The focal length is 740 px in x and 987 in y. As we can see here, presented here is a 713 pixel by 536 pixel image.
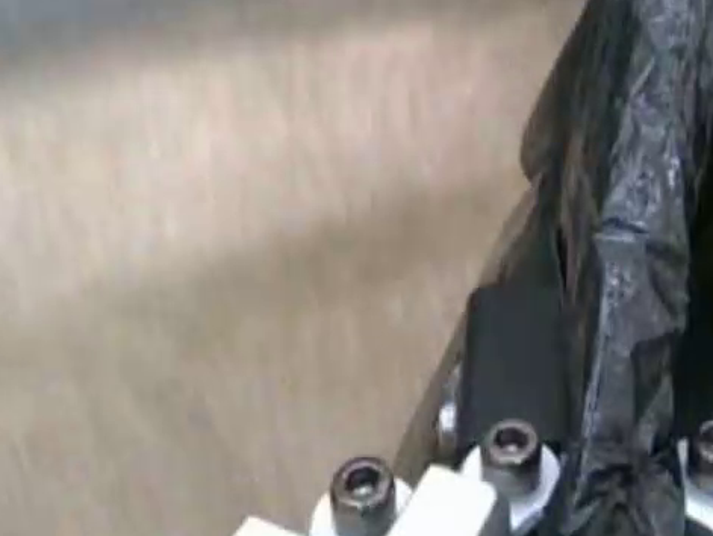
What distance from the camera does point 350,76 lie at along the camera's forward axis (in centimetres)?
52.7

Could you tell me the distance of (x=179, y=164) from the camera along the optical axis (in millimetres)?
450

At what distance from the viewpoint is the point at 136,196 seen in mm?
436

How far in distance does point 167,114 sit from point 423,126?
17.6cm

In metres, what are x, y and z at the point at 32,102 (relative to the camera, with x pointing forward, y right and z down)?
(0.445, -0.171, -0.068)

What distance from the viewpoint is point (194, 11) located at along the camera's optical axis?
499 mm

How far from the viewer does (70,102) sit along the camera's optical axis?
45.0 cm

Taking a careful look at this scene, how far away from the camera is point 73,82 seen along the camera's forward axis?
45.5cm

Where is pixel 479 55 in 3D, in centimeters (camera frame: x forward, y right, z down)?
(57.3, 9.7, -12.5)

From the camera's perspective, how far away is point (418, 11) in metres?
0.57

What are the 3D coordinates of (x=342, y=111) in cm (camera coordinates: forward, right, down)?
(51.6, -0.7, -8.0)

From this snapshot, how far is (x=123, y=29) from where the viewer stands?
0.48 metres

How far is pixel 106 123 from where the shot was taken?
1.477 ft
